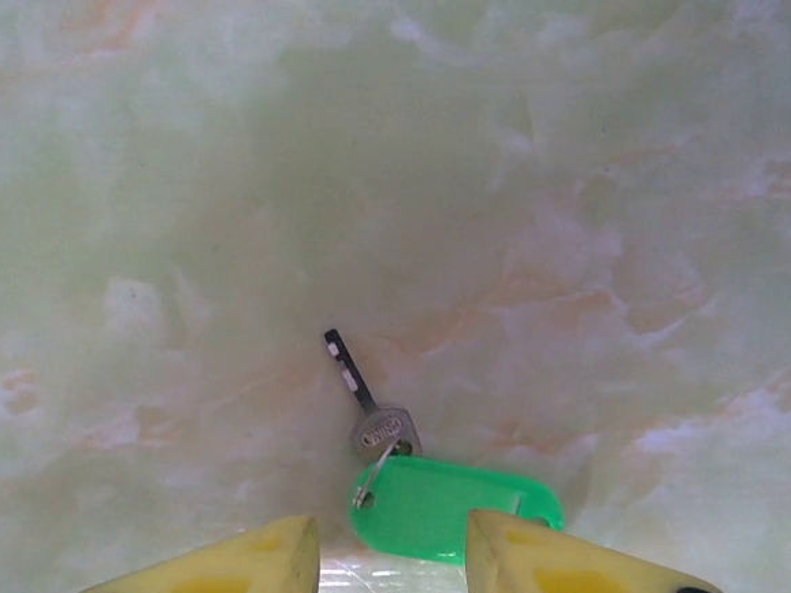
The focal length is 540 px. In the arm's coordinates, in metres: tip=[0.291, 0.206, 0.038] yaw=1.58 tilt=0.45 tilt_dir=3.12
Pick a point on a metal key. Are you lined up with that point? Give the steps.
Metal key: pixel (383, 427)
Spot straight below the gripper: (390, 500)
Gap right in the image ≈ -0.001 m
Gap up in the image ≈ 0.015 m
Image right, in the arm's axes = (cos(yaw), sin(yaw)) = (cos(1.58), sin(1.58)) = (-0.009, 1.000)
Image up, in the arm's axes = (-sin(yaw), cos(yaw)) = (-1.000, -0.009)
Move = gap right × image right + gap up × image up = -0.001 × (-0.009, 1.000) + 0.015 × (-1.000, -0.009) = (-0.015, -0.001) m
New position = tip + move = (0.291, 0.206) + (-0.015, -0.001) = (0.276, 0.205) m
Length of the move = √((-0.015)² + (-0.001)²) = 0.015 m
Lined up (within 0.02 m)? 0.015 < 0.02, so yes
